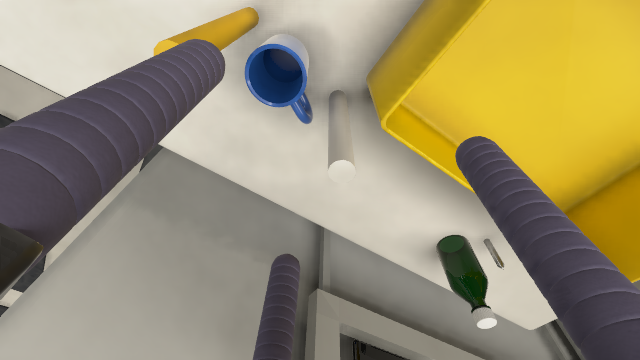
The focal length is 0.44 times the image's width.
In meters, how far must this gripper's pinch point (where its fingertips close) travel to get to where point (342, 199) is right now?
0.320

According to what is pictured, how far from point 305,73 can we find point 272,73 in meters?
0.080

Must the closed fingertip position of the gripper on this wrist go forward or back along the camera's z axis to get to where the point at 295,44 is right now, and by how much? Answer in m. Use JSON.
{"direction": "forward", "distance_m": 0.155}

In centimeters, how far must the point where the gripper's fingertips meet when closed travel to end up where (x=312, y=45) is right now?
24.0

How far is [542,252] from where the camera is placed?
7.6 cm

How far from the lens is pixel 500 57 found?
12.96 inches

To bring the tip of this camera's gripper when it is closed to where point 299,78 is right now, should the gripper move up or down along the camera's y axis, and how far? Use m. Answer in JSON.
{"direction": "up", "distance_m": 0.112}

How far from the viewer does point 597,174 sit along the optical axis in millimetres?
413

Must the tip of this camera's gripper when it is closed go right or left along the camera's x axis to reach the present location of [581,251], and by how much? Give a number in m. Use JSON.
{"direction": "right", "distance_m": 0.062}

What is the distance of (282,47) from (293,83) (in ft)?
0.242

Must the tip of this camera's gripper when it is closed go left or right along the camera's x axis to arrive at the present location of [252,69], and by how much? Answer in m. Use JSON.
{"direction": "left", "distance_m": 0.069}

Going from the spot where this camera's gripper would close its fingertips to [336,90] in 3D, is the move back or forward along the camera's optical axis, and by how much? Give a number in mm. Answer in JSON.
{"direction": "forward", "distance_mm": 218}

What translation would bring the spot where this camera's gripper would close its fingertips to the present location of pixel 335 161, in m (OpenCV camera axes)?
(0.010, -0.009, 0.084)

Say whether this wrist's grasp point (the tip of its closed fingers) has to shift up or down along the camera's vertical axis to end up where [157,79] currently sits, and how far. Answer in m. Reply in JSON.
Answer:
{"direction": "up", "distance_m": 0.019}

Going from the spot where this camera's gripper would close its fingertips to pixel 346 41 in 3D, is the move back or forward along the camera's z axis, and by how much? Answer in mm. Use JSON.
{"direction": "forward", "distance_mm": 187}

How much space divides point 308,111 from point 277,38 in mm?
82

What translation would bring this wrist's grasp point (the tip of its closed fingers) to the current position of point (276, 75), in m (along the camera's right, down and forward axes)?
(-0.052, -0.117, 0.205)

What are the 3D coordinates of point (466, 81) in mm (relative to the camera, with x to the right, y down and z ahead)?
(171, -115, 345)

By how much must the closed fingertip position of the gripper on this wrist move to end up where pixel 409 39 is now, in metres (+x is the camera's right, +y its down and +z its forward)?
(0.083, -0.128, 0.138)

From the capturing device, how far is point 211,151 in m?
0.414
